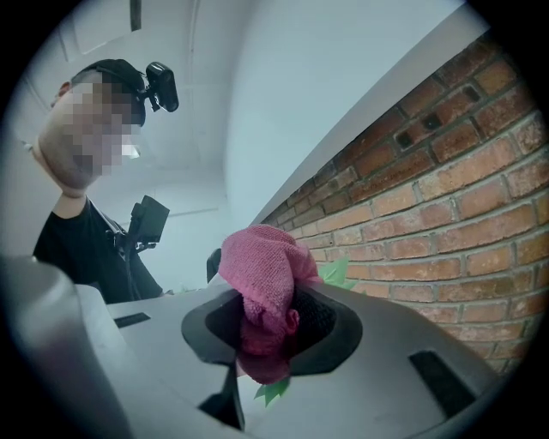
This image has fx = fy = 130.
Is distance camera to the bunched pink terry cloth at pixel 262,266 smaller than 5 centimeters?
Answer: No
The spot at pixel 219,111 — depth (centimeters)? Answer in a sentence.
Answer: The spot at pixel 219,111 is at a depth of 149.4 centimeters.
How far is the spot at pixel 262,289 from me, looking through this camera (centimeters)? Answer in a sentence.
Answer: In this image, the depth of the spot at pixel 262,289 is roughly 7.7 centimeters.
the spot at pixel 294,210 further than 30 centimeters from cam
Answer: Yes
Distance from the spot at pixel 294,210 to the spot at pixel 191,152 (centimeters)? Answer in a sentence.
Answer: In the real scene, the spot at pixel 191,152 and the spot at pixel 294,210 are separated by 261.8 centimeters, point to point.
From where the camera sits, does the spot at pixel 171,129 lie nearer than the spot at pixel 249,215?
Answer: No
